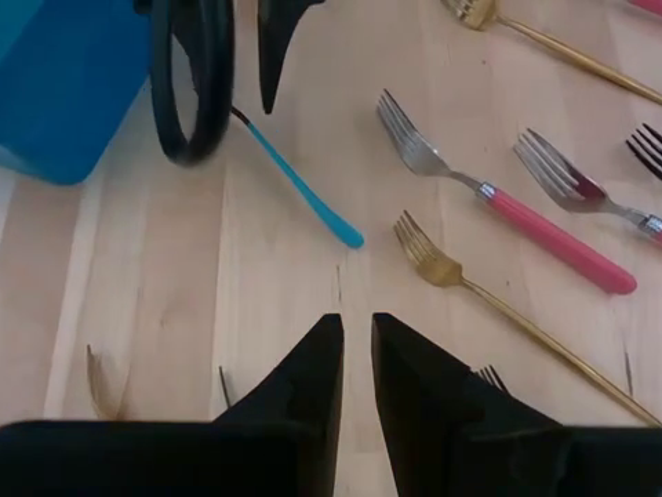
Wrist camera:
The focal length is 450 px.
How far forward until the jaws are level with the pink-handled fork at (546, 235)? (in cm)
about 16.0 centimetres
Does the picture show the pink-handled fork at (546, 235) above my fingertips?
yes
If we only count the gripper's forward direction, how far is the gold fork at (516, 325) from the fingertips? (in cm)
about 13.7 centimetres
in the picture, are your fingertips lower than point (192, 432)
no
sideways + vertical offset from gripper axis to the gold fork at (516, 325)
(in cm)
11.0 centimetres to the right / 7.4 centimetres down
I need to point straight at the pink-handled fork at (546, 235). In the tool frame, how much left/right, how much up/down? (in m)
0.130 metres to the right / 0.026 metres down
